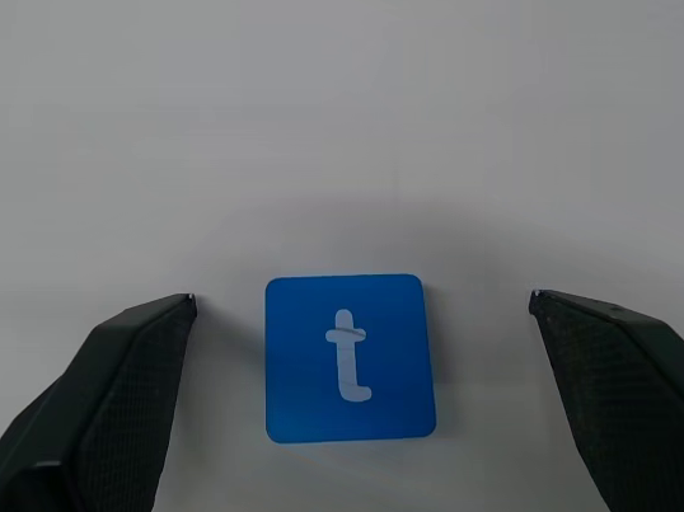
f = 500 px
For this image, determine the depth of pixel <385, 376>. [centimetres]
Pixel <385, 376> sits about 9.6 centimetres away.
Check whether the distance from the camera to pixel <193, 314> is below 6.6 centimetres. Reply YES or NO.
NO
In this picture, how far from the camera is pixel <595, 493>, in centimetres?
Around 9.6 centimetres.
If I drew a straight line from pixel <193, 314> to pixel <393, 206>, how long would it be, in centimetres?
Best guess: 5.4 centimetres.
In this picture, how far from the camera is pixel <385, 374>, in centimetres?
About 9.6 centimetres from the camera.
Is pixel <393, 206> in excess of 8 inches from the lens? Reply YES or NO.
NO
